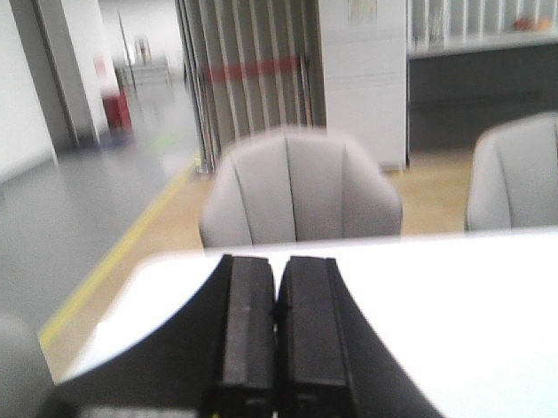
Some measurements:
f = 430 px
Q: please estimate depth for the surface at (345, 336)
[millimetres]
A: 83
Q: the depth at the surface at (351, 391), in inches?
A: 3
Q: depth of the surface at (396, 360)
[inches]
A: 3
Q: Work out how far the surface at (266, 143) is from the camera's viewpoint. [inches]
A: 45
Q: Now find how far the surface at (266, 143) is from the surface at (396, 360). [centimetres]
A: 107
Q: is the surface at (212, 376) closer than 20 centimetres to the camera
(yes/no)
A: yes
